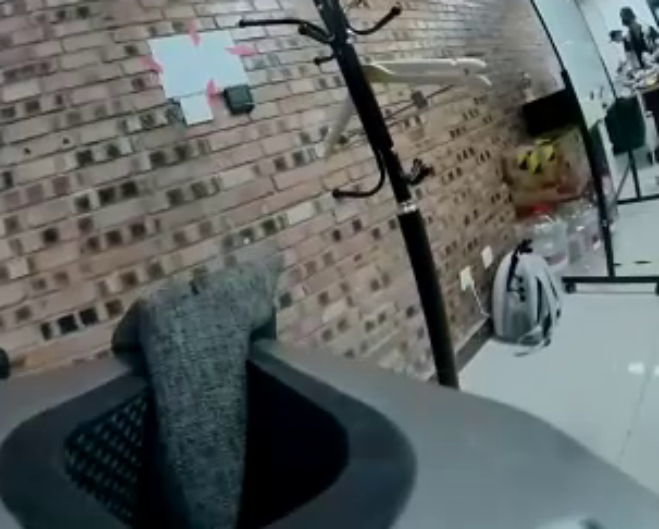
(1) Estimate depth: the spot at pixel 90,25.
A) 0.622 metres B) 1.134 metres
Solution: A)
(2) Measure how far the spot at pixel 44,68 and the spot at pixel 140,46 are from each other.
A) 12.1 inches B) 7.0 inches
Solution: A)
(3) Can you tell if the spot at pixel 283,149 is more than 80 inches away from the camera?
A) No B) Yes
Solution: A)
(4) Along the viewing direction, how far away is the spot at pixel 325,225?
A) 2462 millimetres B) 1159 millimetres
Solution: B)
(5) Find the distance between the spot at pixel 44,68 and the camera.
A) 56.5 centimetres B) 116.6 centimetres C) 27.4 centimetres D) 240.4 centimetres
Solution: A)
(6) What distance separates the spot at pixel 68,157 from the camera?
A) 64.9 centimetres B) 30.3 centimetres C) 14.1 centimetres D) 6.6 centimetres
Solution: A)
